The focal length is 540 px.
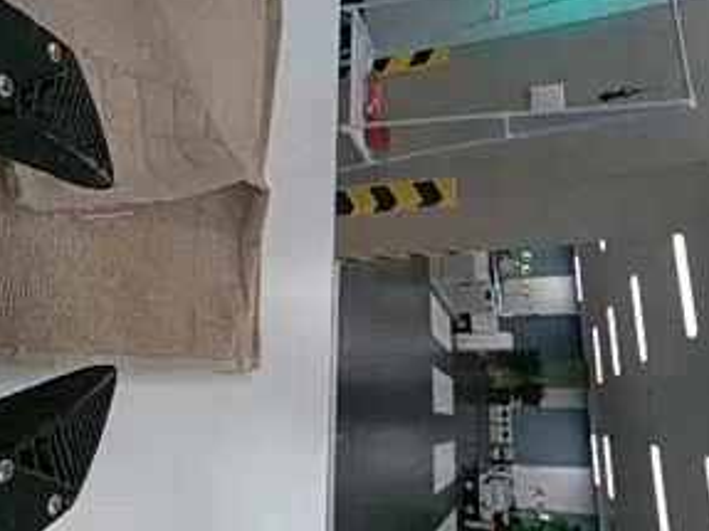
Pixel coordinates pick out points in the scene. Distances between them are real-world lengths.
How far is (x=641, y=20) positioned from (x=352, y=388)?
8.108 ft

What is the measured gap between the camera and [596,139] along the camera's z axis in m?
2.056

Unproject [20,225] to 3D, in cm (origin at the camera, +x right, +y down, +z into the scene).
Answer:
(-15.5, -1.9, 23.6)

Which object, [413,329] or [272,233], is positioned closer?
[272,233]

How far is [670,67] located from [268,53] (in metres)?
2.076

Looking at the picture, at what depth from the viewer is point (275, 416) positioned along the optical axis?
1.530 feet

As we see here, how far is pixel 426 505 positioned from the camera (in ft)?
18.414

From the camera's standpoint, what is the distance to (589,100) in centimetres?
211.8

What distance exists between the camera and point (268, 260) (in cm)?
47.6

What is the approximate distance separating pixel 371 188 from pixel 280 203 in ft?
5.905

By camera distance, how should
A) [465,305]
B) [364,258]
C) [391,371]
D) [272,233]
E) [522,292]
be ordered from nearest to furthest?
[272,233], [364,258], [391,371], [465,305], [522,292]

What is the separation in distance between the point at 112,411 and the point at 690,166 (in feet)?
7.060

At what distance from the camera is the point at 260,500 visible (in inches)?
16.99

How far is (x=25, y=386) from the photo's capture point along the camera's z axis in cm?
24.8

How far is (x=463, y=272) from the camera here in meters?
7.232

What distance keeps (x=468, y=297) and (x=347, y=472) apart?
5529 millimetres

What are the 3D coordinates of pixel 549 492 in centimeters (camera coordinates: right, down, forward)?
(493.1, 579.6, 1396.3)

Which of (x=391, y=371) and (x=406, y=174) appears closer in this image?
(x=406, y=174)

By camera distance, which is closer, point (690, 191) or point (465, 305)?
point (690, 191)

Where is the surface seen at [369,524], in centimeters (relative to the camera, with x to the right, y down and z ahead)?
(9.4, 177.3, 364.5)

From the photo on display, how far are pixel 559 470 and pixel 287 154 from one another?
15.489m

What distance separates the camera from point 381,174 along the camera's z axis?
2270 millimetres

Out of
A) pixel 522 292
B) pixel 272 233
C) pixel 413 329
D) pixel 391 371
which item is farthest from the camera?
pixel 522 292
